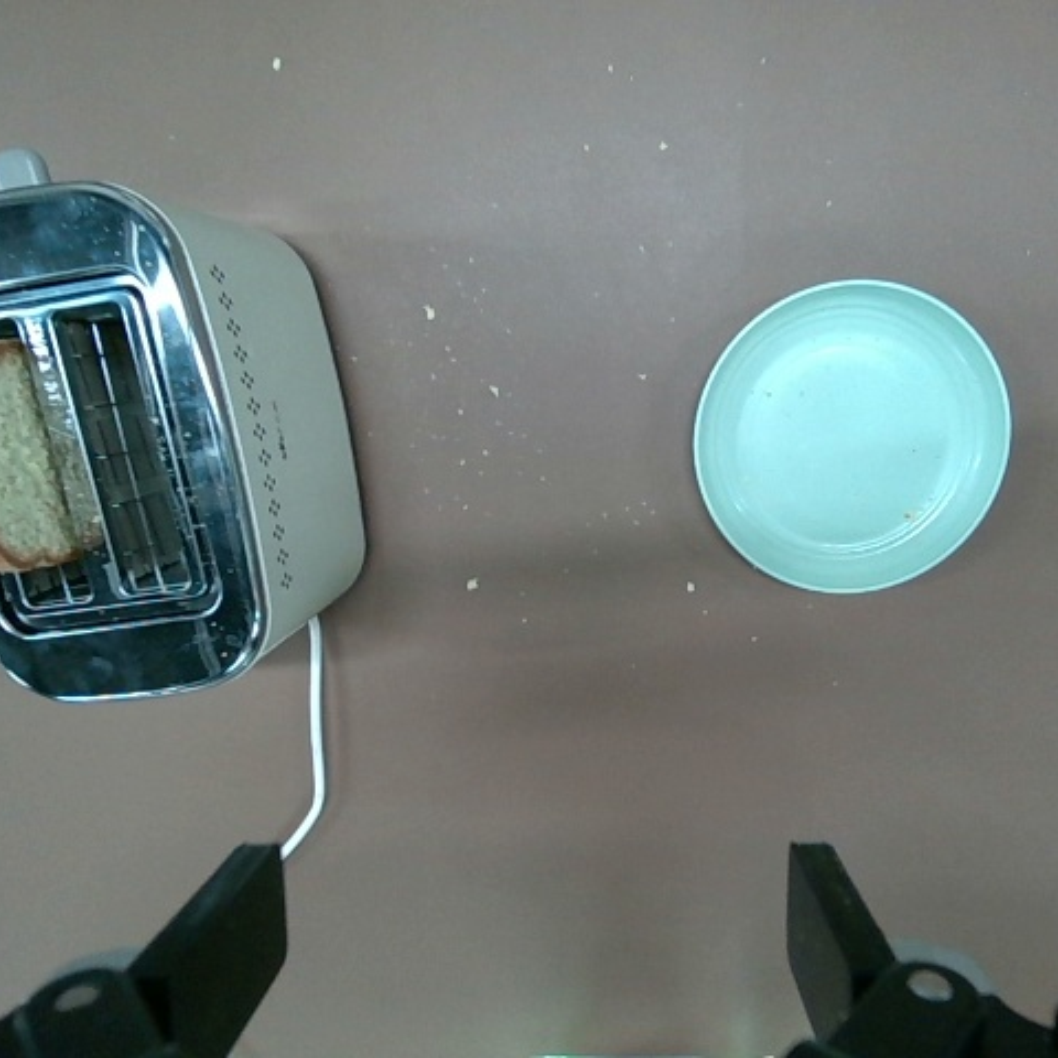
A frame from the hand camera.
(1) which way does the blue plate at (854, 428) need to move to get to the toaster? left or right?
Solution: left
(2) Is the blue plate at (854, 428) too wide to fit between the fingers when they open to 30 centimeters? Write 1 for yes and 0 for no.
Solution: 0
